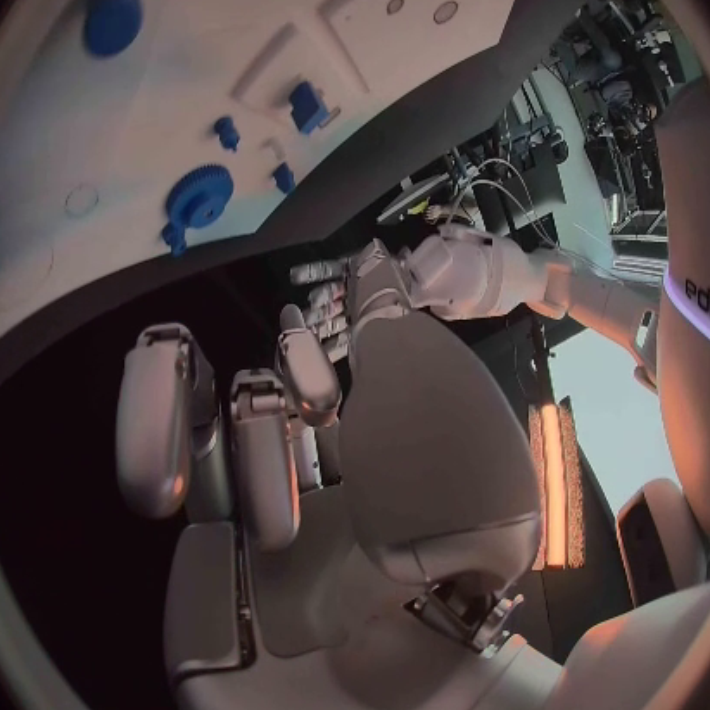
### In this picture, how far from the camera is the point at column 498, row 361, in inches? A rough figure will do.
Somewhere near 86in.

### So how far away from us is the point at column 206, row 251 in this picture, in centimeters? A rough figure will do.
The point at column 206, row 251 sits about 28cm away.

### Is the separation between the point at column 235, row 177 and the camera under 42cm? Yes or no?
Yes.

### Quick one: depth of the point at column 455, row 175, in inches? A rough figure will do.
It's roughly 44in from the lens.

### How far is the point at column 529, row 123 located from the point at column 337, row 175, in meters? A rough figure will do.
About 1.27m, straight-line.

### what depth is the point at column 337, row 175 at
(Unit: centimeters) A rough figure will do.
That's 33cm.

